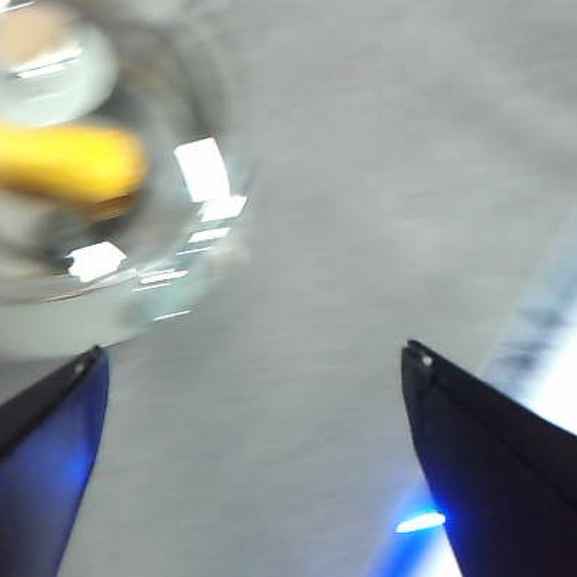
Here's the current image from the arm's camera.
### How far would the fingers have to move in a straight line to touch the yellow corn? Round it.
10 inches

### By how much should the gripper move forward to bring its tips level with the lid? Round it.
9 inches

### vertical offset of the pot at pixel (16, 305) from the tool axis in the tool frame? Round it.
3 inches down

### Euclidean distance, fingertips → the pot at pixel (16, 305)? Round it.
10 inches

